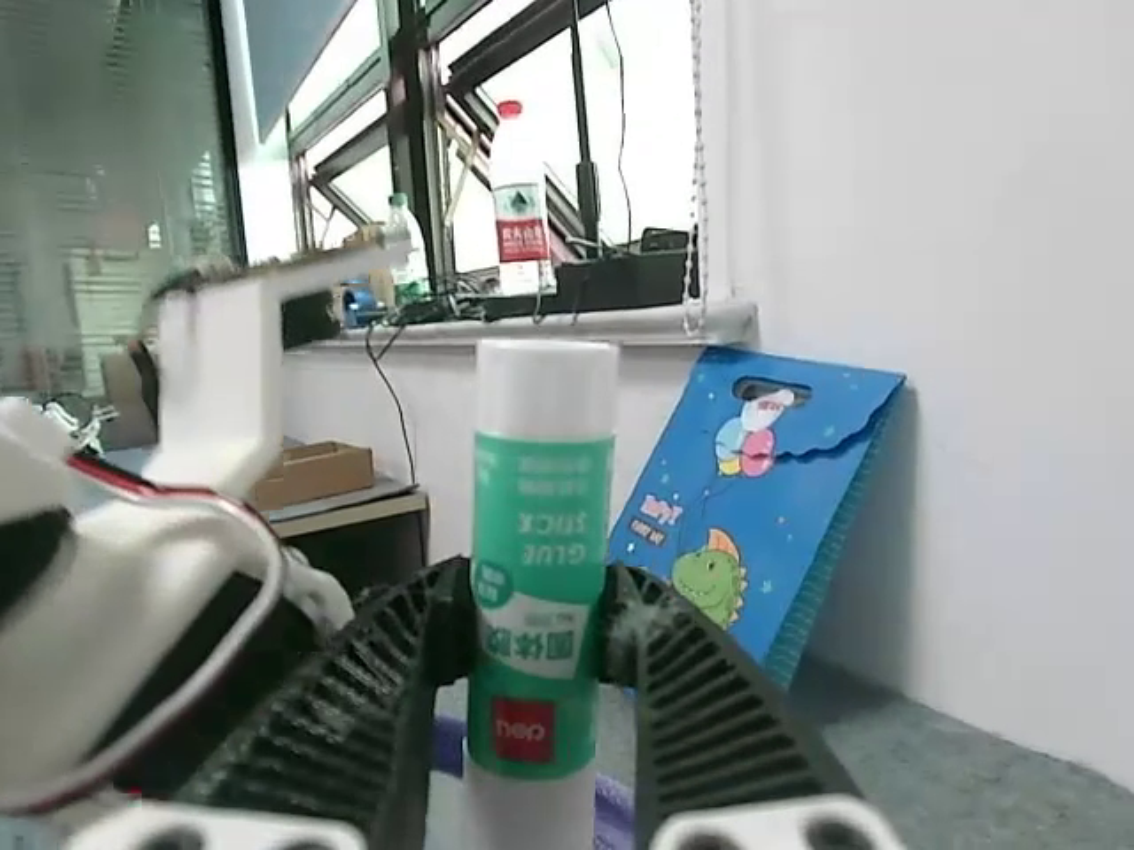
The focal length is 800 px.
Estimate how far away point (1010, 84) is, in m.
0.434
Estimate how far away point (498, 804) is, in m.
0.123
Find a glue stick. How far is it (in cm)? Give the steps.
Pixel: (544, 532)
Opposite edges: (473, 593), (599, 597)
Size in pixels = √((599 - 473)² + (597 - 593)²) = 126 px
Actual size ≈ 1.9 cm
Distance from the camera = focal length × actual size / size in pixels = 800 × 1.9 / 126 = 12.1 cm
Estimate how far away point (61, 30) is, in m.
2.077
